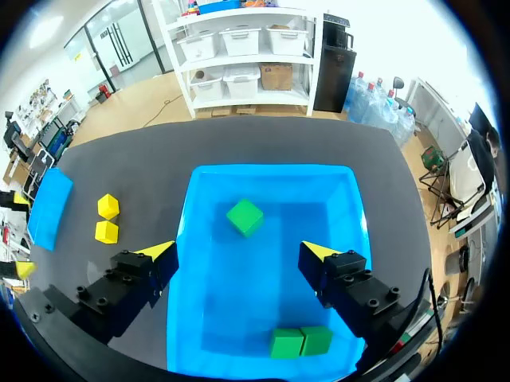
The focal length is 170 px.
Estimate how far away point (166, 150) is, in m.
0.292
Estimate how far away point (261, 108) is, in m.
1.421
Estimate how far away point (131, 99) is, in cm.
204.7
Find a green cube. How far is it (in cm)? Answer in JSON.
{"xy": [245, 217], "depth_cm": 18.3}
